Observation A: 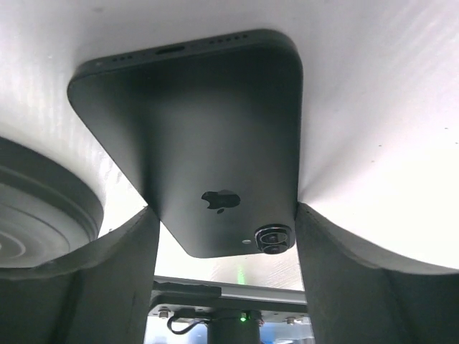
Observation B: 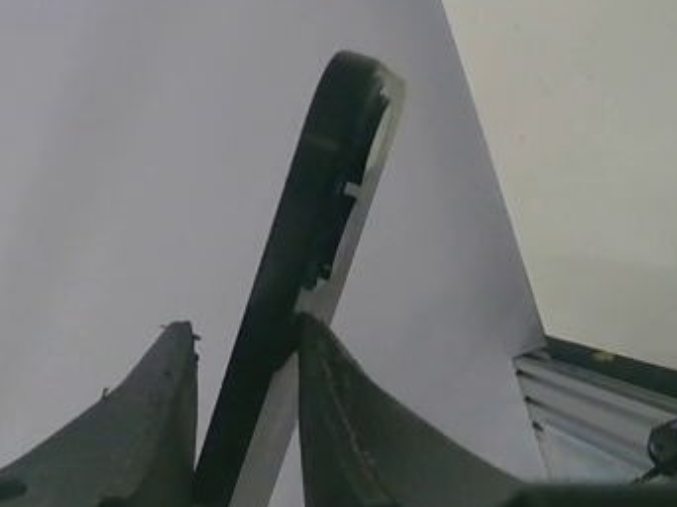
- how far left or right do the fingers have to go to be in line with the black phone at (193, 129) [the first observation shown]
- Left: 11 mm
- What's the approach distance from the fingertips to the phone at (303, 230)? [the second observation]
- 10 mm
